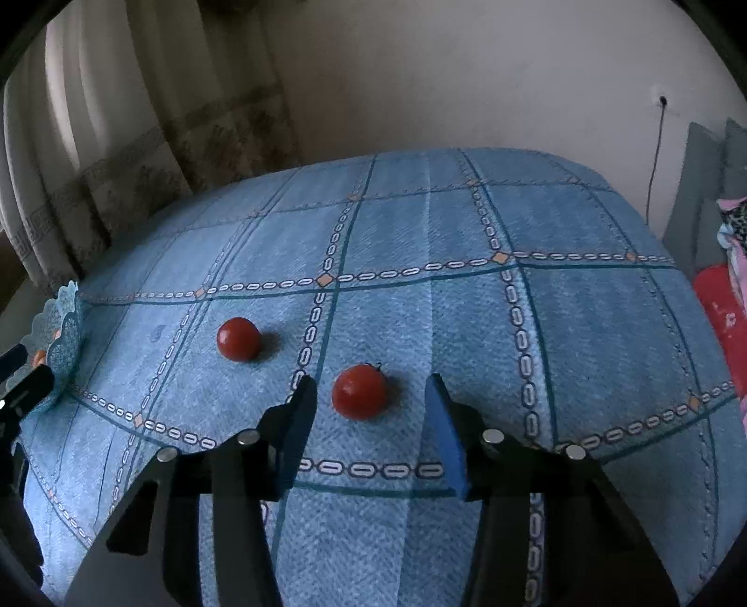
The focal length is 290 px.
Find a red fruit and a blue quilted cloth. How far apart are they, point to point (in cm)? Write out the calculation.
Red fruit: pixel (359, 391), depth ≈ 12.7 cm
Blue quilted cloth: pixel (504, 272), depth ≈ 17.5 cm
Offset in the image plane ≈ 11.2 cm
Depth offset = 17.5 − 12.7 = 4.8 cm
Straight-line distance = √(offset in the image plane² + depth offset²) = √(11.2² + 4.8²) = 12.2 cm
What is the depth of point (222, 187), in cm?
44.6
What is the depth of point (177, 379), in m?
0.173
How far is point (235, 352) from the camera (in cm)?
16.3
